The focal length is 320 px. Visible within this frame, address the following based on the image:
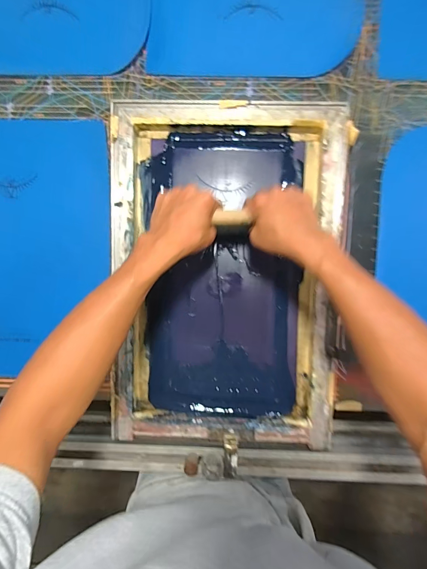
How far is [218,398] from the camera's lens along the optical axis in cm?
58.0

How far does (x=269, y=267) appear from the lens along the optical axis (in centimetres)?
56.4

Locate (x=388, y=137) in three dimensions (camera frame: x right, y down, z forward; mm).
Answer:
(296, -248, 541)

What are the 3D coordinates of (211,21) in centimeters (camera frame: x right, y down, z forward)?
(-0.3, -43.7, 53.7)

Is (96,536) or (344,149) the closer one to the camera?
(96,536)

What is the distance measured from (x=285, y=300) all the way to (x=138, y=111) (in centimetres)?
40.4

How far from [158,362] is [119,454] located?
180 millimetres

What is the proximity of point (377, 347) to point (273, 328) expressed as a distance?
26.3cm

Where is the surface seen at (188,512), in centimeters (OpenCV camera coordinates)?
(-3.0, 27.6, 37.8)

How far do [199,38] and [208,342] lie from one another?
519mm

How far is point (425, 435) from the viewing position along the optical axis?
28.3 centimetres

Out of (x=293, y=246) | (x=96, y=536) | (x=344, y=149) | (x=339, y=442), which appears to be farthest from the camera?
(x=339, y=442)

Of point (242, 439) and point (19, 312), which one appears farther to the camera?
point (19, 312)

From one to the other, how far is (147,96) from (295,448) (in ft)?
2.206

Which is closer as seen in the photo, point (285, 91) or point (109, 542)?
point (109, 542)

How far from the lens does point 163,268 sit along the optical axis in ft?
1.270

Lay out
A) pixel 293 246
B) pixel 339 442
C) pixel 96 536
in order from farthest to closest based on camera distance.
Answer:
pixel 339 442
pixel 293 246
pixel 96 536

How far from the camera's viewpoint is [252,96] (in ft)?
1.792

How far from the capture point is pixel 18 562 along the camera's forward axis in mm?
222

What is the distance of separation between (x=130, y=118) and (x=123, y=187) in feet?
0.363

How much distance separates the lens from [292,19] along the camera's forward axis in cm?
53.3

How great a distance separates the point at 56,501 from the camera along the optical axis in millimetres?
1241

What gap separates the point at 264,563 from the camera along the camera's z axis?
27.2 centimetres
